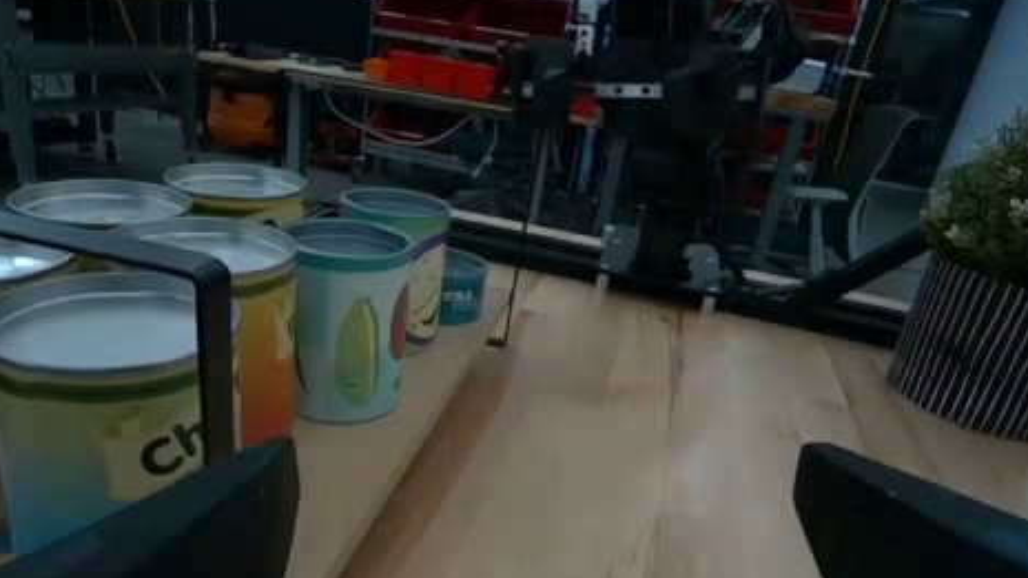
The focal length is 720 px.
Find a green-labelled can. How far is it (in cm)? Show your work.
Pixel: (340, 324)
Endpoints: (350, 220), (350, 421)
Size in pixels = 421 - 220 = 201 px
Physical size: about 9.9 cm
Distance from the camera = focal length * physical size / size in pixels = 720 * 9.9 / 201 = 35.5 cm
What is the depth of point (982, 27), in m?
3.556
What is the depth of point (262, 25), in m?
3.055
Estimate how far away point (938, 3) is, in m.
3.547
